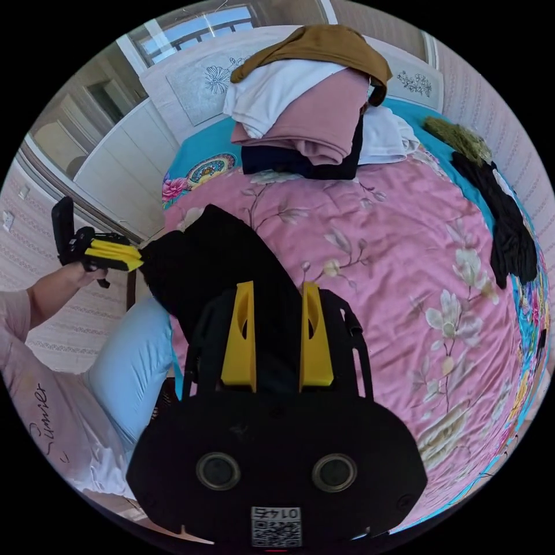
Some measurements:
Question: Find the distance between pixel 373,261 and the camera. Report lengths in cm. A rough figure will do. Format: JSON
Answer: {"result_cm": 22}

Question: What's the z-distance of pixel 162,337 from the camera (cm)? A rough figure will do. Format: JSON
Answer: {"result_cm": 32}

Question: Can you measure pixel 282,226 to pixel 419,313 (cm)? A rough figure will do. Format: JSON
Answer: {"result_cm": 26}

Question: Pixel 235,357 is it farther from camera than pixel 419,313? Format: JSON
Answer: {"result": false}

